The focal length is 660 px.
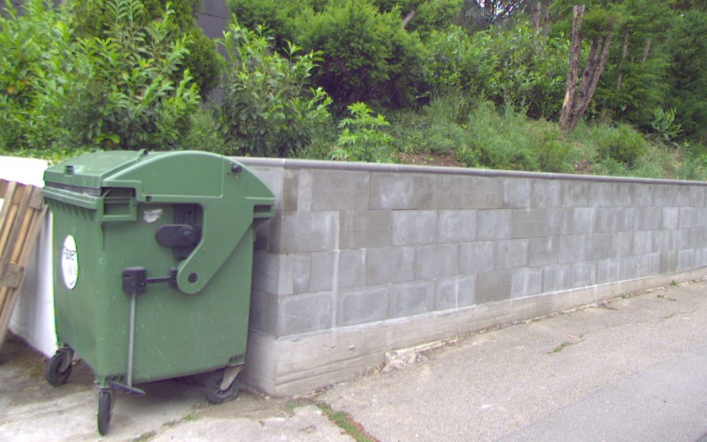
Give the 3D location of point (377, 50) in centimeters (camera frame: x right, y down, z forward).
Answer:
(25, -170, 681)

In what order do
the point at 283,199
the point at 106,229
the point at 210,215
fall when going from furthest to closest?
1. the point at 283,199
2. the point at 210,215
3. the point at 106,229

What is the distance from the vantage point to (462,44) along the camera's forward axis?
11153 millimetres

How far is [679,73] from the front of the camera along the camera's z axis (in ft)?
46.4

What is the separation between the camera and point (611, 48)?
1280 cm

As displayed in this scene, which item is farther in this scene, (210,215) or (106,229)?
(210,215)

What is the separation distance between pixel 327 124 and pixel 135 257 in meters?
4.23

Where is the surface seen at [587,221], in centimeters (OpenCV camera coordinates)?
(226, 0, 652)

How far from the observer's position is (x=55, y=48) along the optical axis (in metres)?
4.46

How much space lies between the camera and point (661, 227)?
7615mm

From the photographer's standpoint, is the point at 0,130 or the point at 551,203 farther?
the point at 0,130

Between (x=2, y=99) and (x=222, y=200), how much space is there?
4322 millimetres

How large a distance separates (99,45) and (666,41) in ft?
41.4

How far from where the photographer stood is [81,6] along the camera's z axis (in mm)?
4794

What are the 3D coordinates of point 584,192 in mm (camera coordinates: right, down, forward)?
(2213, -265, 6435)

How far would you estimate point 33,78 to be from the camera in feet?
16.5

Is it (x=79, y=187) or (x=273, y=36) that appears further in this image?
(x=273, y=36)

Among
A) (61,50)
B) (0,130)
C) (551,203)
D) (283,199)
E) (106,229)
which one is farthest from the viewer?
(0,130)

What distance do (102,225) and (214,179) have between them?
2.05 feet

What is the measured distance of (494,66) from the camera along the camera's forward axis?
37.0 ft

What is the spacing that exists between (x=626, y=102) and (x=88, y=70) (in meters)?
10.8

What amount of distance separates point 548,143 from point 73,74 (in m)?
5.75

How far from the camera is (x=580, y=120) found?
11.6 m
